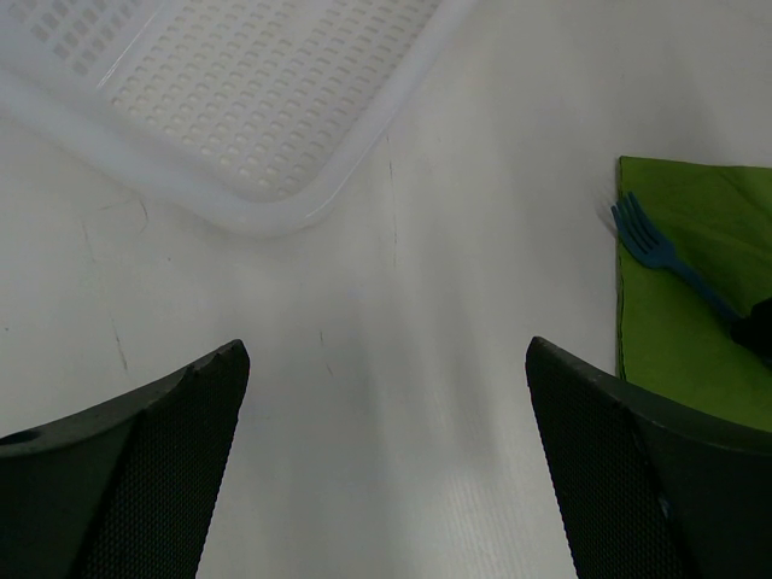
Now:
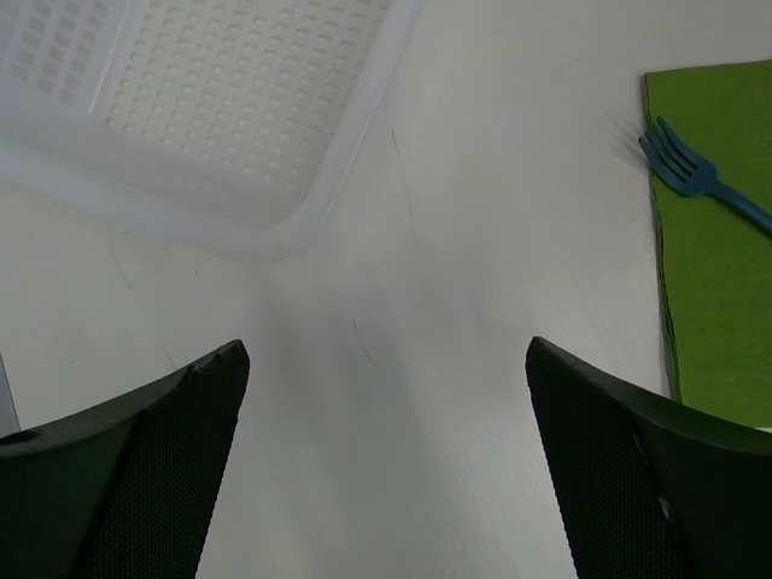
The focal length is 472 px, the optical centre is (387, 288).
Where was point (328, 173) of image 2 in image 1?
[337, 164]
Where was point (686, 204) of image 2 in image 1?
[646, 273]
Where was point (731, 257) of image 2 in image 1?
[681, 327]
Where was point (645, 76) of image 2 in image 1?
[621, 158]
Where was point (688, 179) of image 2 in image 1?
[649, 251]
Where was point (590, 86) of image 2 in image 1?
[573, 158]
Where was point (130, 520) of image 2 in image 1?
on the gripper
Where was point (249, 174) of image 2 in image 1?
[244, 175]
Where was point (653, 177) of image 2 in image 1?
[619, 245]
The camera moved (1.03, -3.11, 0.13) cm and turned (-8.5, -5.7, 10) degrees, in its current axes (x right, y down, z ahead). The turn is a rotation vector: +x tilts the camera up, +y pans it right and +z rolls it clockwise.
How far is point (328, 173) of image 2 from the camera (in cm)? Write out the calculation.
In image 1: (337, 164)
Lens distortion: small
With the camera's turn undone = (337, 164) rotated by (8.5, 5.7, -10) degrees = (355, 94)
Disparity in y = 94 - 173 = -79 px
Pixels from centre = 94 - 288 = -194 px
Depth = (focal length * move down - pixels from centre * move ahead) / disparity = (472 * (-3.11) - (-194) * 0.13) / (-79) = (-1467.92 - (-25.22)) / (-79) = -1442.7 / (-79) = 18.3 cm
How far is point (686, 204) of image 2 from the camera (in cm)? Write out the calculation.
In image 1: (646, 273)
Lens distortion: small
With the camera's turn undone = (646, 273) rotated by (8.5, 5.7, -10) degrees = (704, 146)
Disparity in y = 146 - 204 = -58 px
Pixels from centre = 146 - 288 = -142 px
Depth = (focal length * move down - pixels from centre * move ahead) / disparity = (472 * (-3.11) - (-142) * 0.13) / (-58) = (-1467.92 - (-18.46)) / (-58) = -1449.46 / (-58) = 25.0 cm
